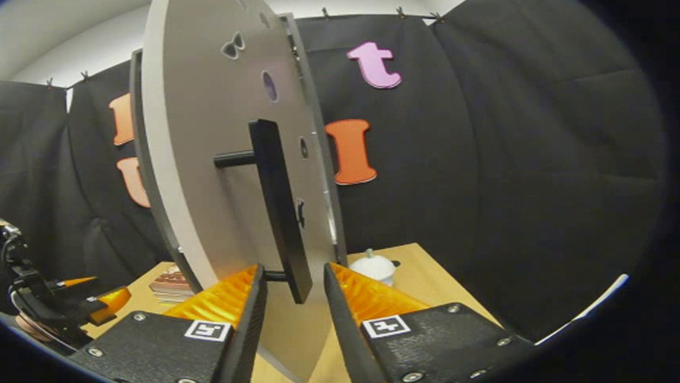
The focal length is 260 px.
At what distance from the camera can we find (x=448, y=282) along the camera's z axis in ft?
2.270

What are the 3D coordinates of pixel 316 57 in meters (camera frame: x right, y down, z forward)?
(-0.072, -0.604, 0.882)

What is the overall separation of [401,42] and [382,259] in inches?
36.81

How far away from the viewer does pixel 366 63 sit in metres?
0.878

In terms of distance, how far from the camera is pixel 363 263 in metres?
0.635

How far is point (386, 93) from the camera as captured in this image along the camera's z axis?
903 mm

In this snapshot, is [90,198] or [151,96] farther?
[90,198]

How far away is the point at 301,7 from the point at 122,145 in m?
1.438

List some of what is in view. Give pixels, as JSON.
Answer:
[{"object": "black handle", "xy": [279, 211]}]

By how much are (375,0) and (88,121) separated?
200.7 centimetres

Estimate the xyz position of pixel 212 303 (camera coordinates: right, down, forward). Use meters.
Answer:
(-0.050, 0.055, 0.086)

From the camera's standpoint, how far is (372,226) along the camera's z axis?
39.91 inches

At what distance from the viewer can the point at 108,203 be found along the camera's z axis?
84.7cm

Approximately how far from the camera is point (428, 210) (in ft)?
3.276

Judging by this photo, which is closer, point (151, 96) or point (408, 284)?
point (151, 96)

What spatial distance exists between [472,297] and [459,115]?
29.70 inches

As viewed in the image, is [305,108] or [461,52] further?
[461,52]

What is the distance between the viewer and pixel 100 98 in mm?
748
